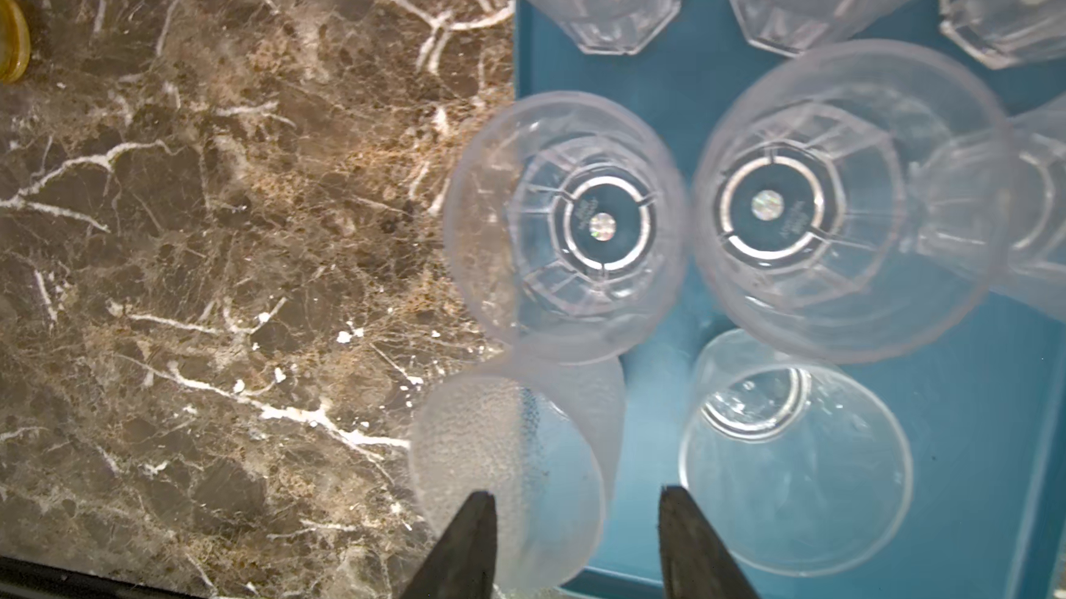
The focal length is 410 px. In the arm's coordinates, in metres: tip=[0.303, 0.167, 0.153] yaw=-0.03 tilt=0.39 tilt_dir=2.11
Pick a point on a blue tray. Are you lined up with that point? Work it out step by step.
Blue tray: pixel (996, 398)
Going straight down, the gripper lands at: (632, 342)
Offset right in the picture: about 0.174 m
Offset up in the picture: about -0.015 m
Picture right, in the arm's axes = (cos(yaw), sin(yaw)) = (cos(-0.03), sin(-0.03)) = (1.000, -0.030)
Picture up, in the arm's axes = (-sin(yaw), cos(yaw)) = (0.030, 1.000)
Move = offset right * picture right + offset up * picture up = 0.174 * (1.000, -0.030) + (-0.015) * (0.030, 1.000) = (0.174, -0.020) m
Goal = tip + move = (0.303, 0.167) + (0.174, -0.020) = (0.477, 0.147) m
Distance to move = sqrt(0.174^2 + (-0.020)^2) = 0.175 m
Lined up (within 0.02 m)? 0.175 >= 0.02, so no
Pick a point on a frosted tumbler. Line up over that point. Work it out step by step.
Frosted tumbler: pixel (495, 406)
Going straight down, the gripper lands at: (632, 342)
Offset right in the picture: about -0.038 m
Offset up in the picture: about 0.002 m
Picture right, in the arm's axes = (cos(yaw), sin(yaw)) = (cos(-0.03), sin(-0.03)) = (1.000, -0.030)
Picture up, in the arm's axes = (-sin(yaw), cos(yaw)) = (0.030, 1.000)
Move = offset right * picture right + offset up * picture up = -0.038 * (1.000, -0.030) + 0.002 * (0.030, 1.000) = (-0.038, 0.003) m
Goal = tip + move = (0.303, 0.167) + (-0.038, 0.003) = (0.265, 0.170) m
Distance to move = sqrt((-0.038)^2 + 0.003^2) = 0.038 m
Lined up already (within 0.02 m)? 0.038 >= 0.02, so no
